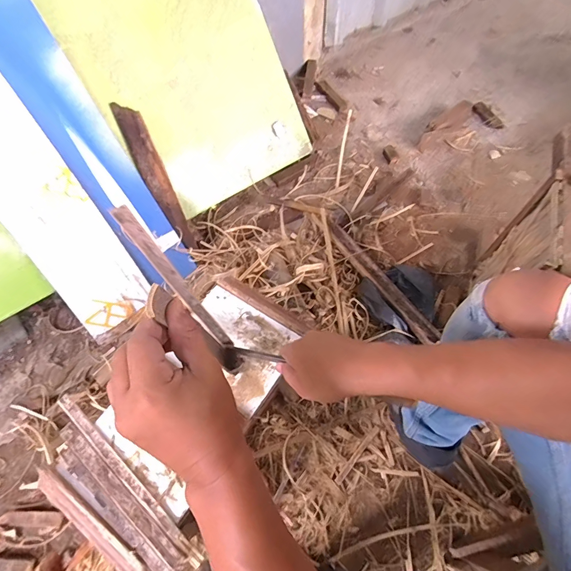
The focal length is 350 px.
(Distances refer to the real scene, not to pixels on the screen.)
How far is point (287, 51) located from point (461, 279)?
985 mm

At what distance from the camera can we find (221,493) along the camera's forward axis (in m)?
0.241

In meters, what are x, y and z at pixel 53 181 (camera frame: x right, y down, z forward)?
(-0.509, -0.229, 0.778)

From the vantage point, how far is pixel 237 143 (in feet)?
3.114

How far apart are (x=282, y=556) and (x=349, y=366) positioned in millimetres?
170

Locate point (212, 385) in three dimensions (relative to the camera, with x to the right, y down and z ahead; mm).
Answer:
(-53, 72, 256)

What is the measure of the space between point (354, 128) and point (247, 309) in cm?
90.2

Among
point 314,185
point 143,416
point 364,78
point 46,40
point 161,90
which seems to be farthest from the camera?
point 364,78

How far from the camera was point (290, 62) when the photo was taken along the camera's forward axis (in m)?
1.275

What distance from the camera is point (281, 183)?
108.6 centimetres

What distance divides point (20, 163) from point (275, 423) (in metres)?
0.761

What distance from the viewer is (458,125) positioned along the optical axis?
113.6 centimetres

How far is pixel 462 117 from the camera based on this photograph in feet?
3.784

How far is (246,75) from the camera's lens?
907 mm

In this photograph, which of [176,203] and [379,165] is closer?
[176,203]

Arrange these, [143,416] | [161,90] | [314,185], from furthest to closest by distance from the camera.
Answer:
[314,185] → [161,90] → [143,416]

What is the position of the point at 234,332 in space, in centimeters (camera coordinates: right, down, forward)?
(-7.9, 7.2, 54.9)

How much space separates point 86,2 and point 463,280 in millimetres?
1049

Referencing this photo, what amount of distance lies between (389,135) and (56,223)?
1.011 metres

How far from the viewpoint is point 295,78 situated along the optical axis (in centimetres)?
128.7

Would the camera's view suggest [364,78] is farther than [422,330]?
Yes

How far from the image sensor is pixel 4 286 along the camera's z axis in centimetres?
87.4

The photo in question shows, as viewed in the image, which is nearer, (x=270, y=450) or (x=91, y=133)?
(x=270, y=450)
